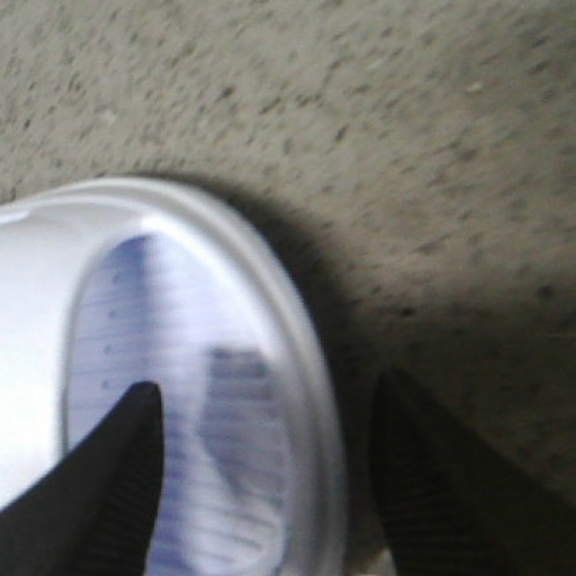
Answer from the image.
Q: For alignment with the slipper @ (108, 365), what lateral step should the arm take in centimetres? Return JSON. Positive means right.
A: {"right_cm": -3.6}
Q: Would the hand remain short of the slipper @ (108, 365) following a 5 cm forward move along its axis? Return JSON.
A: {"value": false}
